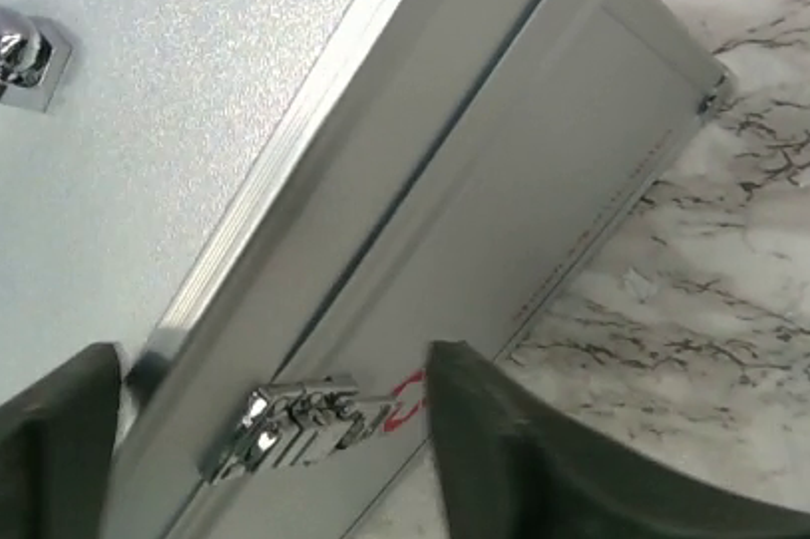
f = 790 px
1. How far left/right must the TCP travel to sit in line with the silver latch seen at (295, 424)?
For the silver latch seen at (295, 424): 0.3 cm right.
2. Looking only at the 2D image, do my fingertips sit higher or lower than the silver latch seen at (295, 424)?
The fingertips are higher in the 2D image.
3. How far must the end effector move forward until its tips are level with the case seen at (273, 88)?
Approx. 2.7 cm.
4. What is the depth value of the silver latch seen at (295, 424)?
18.2 cm or so.
